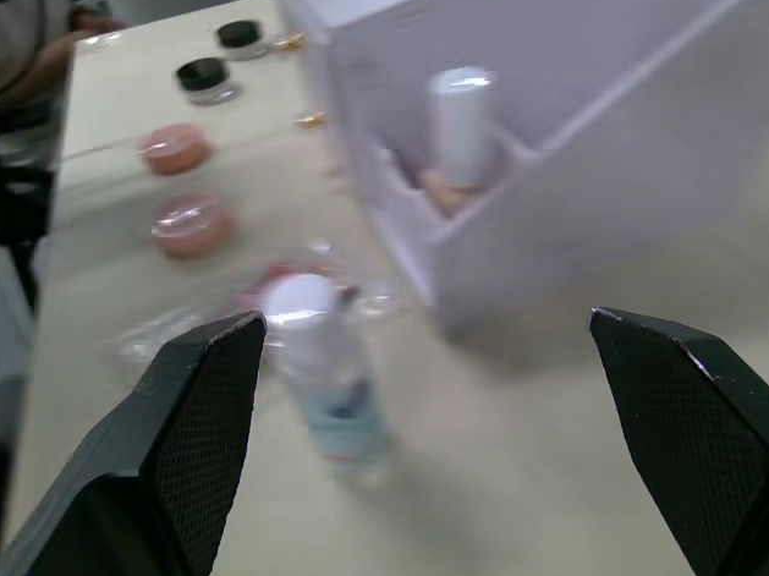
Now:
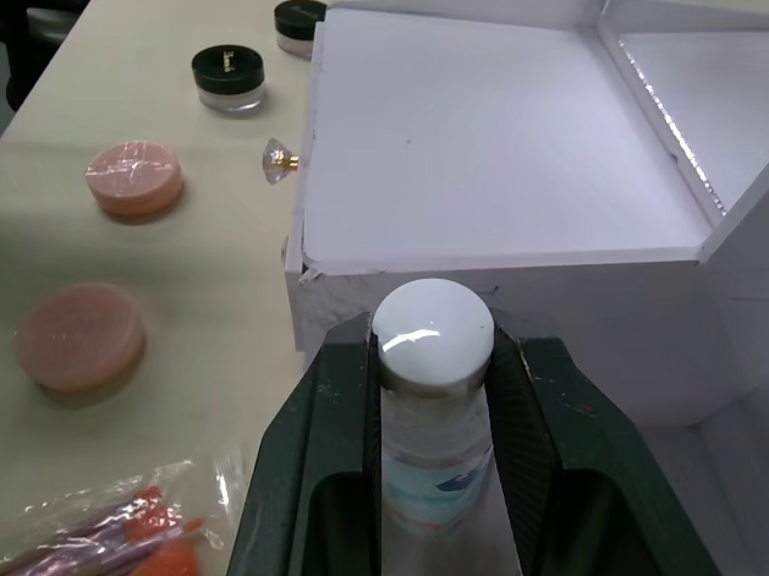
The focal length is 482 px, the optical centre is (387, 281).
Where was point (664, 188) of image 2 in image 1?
out of view
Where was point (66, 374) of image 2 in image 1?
[189, 237]
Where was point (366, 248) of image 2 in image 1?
[357, 20]
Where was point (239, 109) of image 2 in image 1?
[220, 97]
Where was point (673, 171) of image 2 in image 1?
out of view
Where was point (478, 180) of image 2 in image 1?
out of view
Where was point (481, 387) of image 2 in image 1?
on the gripper
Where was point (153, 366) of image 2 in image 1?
[240, 227]
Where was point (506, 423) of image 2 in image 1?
on the gripper
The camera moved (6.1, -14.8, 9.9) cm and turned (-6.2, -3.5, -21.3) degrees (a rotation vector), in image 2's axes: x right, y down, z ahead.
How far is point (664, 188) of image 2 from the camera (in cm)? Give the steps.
Match in image 1: out of view, so can't triangulate
Depth by eye: about 15.9 cm
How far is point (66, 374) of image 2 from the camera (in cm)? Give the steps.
Match in image 1: (189, 237)
Lens distortion: small
Without the rotation = (189, 237) rotated by (6.2, 3.5, 21.3) degrees = (257, 122)
Disparity in y = 122 - 374 = -252 px
Pixels from centre = 122 - 281 = -159 px
Depth = (focal length * move down - pixels from centre * move ahead) / disparity = (482 * (-14.8) - (-159) * 9.9) / (-252) = (-7133.6 - (-1574.1)) / (-252) = -5559.5 / (-252) = 22.1 cm
